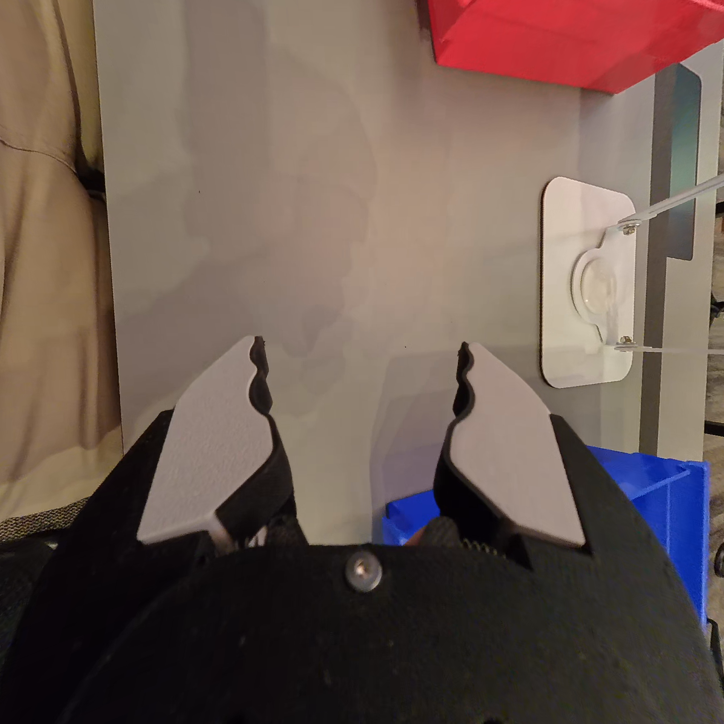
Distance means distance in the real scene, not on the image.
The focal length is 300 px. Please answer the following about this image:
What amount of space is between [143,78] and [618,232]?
1.548 feet

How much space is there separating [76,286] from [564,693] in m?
0.263

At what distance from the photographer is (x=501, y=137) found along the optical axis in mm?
294

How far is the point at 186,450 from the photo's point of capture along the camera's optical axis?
7.3 centimetres

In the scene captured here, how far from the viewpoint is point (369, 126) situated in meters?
0.239

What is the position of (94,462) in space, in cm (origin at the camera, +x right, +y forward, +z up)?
(-18.6, 21.1, -7.0)

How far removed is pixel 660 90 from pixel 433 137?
38.7cm

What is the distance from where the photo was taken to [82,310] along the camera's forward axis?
18.6 centimetres

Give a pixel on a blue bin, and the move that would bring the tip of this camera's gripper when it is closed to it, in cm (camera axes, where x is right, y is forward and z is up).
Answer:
(666, 509), offset (30.0, 15.7, -15.6)

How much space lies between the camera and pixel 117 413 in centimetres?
20.3

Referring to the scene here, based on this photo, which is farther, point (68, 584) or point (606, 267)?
point (606, 267)

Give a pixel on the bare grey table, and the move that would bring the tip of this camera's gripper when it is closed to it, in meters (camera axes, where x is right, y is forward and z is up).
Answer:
(274, 157), offset (-0.062, 0.070, 0.133)

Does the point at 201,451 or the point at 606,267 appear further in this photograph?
the point at 606,267

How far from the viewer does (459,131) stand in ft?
0.898

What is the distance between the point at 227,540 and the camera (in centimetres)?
6.2

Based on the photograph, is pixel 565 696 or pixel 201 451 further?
pixel 201 451

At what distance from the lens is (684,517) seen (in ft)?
0.955

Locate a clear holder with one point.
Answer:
[587,290]

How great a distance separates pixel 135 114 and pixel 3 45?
0.067 m

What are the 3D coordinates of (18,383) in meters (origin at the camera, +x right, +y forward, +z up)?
(-0.196, 0.173, -0.012)
